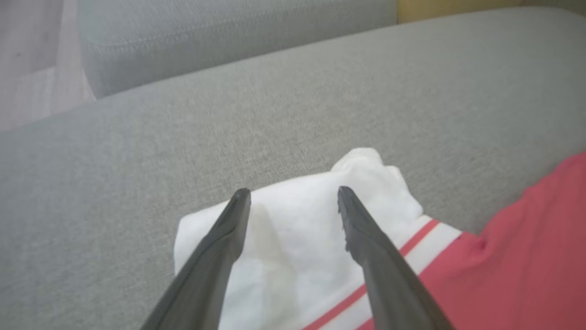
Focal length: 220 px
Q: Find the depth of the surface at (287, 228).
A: 110mm
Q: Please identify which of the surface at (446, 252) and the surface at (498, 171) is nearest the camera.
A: the surface at (446, 252)
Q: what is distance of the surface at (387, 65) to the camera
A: 206mm
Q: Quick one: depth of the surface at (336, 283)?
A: 106mm
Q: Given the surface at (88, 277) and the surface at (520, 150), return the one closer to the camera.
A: the surface at (88, 277)
